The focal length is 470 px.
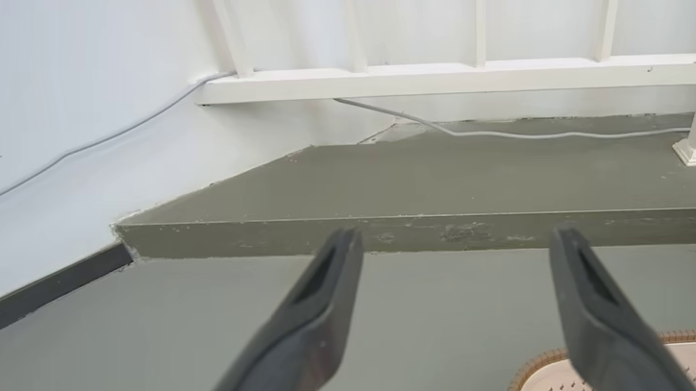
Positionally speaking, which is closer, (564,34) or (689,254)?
(689,254)

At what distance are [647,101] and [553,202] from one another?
1.324 ft

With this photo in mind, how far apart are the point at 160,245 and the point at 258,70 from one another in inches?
13.55

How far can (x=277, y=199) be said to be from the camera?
0.854 metres

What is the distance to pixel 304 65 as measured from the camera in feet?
3.001

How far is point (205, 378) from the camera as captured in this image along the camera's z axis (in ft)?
2.149

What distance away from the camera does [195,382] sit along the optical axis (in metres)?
0.653

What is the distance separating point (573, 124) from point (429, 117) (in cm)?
30.5

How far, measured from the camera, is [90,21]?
0.721 m

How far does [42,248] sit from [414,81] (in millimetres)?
640

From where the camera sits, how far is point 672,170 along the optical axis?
28.68 inches

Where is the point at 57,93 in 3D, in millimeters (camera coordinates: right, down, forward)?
(-398, -141, 737)

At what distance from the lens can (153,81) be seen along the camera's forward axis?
793 millimetres

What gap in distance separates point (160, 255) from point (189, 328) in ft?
0.651

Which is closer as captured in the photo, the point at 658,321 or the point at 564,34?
the point at 658,321

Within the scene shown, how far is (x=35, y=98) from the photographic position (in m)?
0.727

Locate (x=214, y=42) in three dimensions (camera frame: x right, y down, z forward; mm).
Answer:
(-208, -244, 816)

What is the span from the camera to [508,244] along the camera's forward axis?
2.419 ft

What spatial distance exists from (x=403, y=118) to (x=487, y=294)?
1.559 ft

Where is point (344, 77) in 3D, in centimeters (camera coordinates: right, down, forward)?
(-0.3, -18.8, 77.5)
